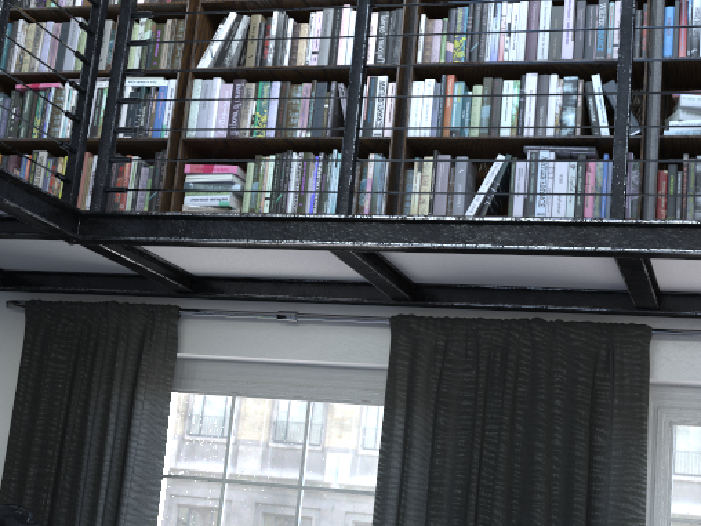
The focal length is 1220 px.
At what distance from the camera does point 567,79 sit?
432 cm

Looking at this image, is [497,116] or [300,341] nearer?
[497,116]

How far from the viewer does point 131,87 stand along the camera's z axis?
16.0ft

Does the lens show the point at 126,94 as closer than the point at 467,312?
No

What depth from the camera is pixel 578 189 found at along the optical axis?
4.23 metres

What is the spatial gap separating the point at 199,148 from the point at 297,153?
441 mm

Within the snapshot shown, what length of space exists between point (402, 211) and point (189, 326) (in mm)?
1026

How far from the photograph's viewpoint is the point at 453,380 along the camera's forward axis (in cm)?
436

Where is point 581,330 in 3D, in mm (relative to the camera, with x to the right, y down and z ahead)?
(809, 236, 4266)

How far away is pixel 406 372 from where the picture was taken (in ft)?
14.6

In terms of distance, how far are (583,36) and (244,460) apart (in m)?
2.06

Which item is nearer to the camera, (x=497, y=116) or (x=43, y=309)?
(x=497, y=116)

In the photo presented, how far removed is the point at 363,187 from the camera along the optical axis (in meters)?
4.48

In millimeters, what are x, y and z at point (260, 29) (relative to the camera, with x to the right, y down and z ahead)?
(-351, -907, 4749)

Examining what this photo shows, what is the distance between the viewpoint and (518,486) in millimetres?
4231

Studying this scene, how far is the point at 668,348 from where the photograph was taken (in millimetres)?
4265

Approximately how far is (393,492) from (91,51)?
185 cm

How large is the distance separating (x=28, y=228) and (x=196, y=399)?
1.16 m

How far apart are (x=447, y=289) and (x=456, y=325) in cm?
16

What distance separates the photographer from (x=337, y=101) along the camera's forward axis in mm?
4619

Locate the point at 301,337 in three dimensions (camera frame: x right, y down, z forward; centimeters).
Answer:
(-19, 28, 469)
